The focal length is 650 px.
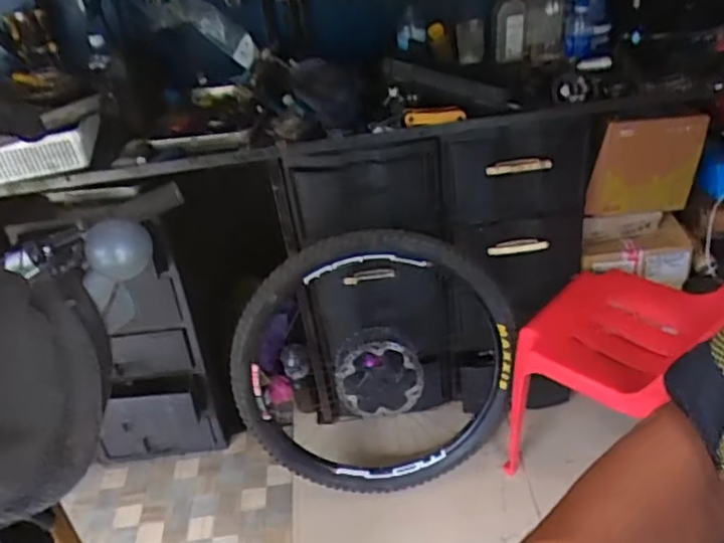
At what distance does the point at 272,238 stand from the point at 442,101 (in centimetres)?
55.2

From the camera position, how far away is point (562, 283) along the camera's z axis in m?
1.622

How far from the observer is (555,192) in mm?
1451

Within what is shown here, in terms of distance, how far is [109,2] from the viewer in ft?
4.635

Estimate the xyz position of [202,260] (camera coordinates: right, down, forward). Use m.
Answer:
(-0.399, -0.026, 1.623)

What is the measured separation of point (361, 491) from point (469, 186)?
79.7cm

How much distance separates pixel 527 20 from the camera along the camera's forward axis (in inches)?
61.71

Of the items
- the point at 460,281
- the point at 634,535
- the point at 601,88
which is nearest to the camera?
the point at 634,535

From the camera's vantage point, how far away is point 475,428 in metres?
1.565

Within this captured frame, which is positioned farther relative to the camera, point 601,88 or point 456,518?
point 456,518

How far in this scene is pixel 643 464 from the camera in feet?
1.336

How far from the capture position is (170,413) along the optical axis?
1.684 meters

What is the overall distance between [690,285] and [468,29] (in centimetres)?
85.6

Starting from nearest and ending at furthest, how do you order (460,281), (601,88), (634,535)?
(634,535) → (601,88) → (460,281)

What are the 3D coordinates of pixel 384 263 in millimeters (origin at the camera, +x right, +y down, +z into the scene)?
(51, -17, 1449)

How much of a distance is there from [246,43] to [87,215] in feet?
1.839

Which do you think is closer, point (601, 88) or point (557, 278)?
point (601, 88)

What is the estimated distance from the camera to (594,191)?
1.489m

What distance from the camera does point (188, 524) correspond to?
5.296ft

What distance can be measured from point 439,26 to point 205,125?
2.151 ft

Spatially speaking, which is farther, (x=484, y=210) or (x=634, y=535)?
(x=484, y=210)

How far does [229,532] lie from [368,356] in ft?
1.884

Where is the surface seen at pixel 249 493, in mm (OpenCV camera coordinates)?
(-290, 573, 1674)
